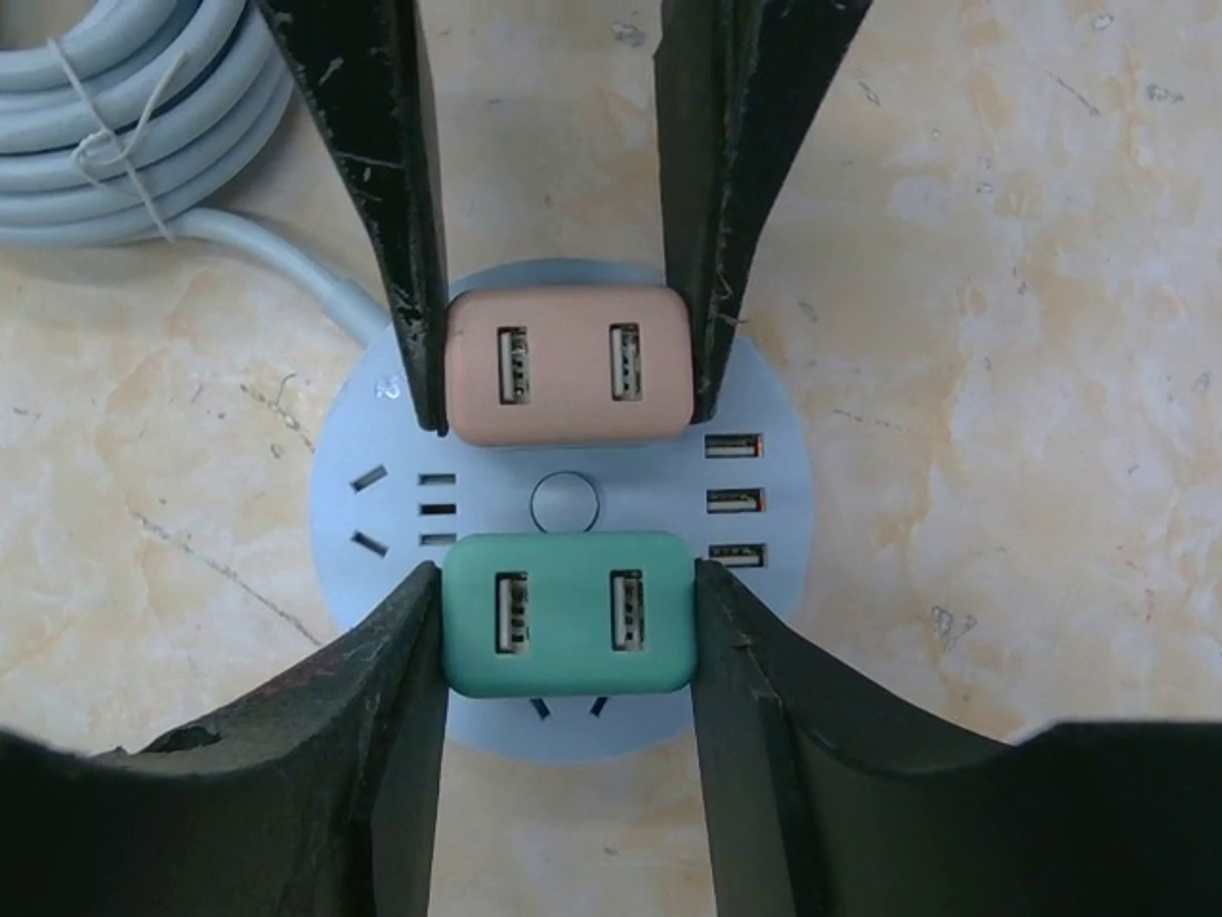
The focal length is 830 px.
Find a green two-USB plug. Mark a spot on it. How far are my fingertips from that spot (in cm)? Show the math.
Where the fingertips would meet: pixel (581, 578), depth ≈ 14.9 cm
Green two-USB plug: pixel (566, 606), depth ≈ 12.8 cm
Ahead = object depth - fingertip depth = 12.8 - 14.9 = -2.1 cm
Right of the fingertips ≈ -0.2 cm
Down from the fingertips ≈ 0.1 cm
Distance = sqrt(ahead^2 + right^2 + down^2) = sqrt((-2.1)^2 + (-0.2)^2 + 0.1^2) = 2.1 cm
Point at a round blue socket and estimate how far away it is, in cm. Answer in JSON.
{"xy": [415, 488], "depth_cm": 17.5}
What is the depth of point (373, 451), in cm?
17.5
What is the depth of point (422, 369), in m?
0.135
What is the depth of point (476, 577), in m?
0.127
